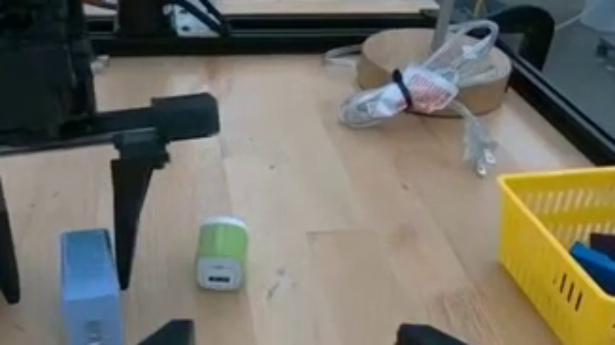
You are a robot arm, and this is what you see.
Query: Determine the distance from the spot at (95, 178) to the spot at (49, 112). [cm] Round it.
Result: 20 cm
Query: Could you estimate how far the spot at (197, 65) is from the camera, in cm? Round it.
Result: 65 cm
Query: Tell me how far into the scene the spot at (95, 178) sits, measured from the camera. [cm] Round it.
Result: 45 cm
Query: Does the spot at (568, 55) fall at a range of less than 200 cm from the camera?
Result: No
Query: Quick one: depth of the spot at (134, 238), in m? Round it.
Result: 0.32 m
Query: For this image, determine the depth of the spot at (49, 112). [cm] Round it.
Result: 25 cm
